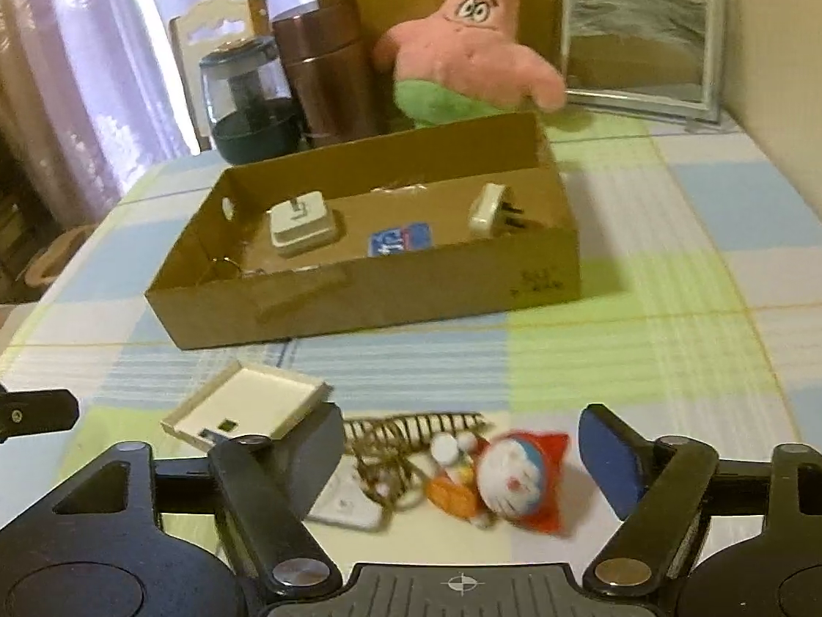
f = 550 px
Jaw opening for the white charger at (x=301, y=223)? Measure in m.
0.062 metres.
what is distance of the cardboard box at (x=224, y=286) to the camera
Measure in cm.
37.8 centimetres.
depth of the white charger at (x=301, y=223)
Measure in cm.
49.4 centimetres.
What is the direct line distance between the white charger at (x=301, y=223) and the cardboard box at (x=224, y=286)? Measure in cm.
13.3 centimetres.
